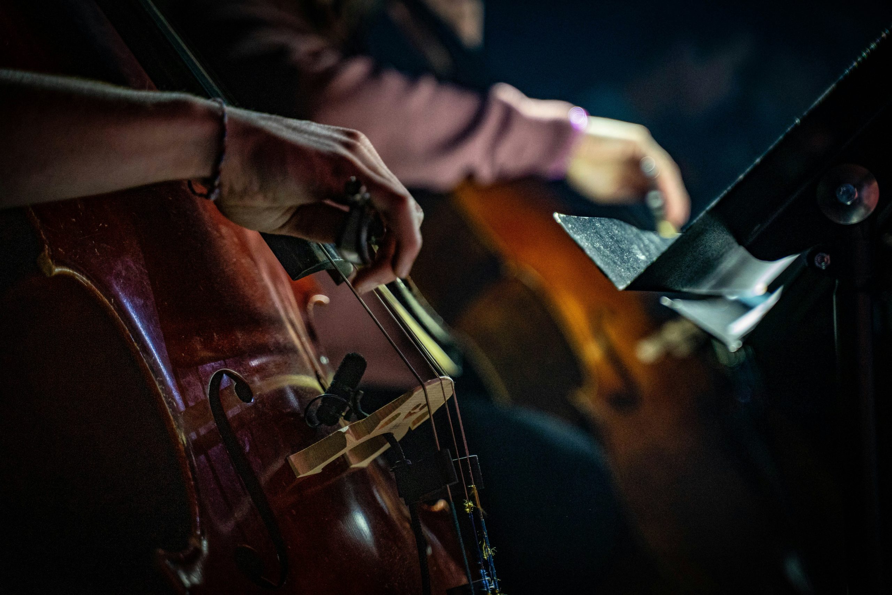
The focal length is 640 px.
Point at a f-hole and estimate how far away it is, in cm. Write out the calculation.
Pixel: (249, 482)
Opposite edges: (220, 370), (272, 588)
Span in the image = sqrt((272 - 220)**2 + (588 - 370)**2) = 224 px
Real span ~ 13.2 cm
Distance = focal length * real span / span in the image = 640 * 13.2 / 224 = 37.7 cm
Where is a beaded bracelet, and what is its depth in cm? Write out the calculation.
Pixel: (217, 163)
Opposite edges: (208, 199), (225, 103)
Span in the image = sqrt((225 - 208)**2 + (199 - 103)**2) = 97 px
Real span ~ 5.4 cm
Distance = focal length * real span / span in the image = 640 * 5.4 / 97 = 35.6 cm
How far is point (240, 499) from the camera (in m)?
0.373
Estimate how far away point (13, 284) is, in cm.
40.7
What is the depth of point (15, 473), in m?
0.408
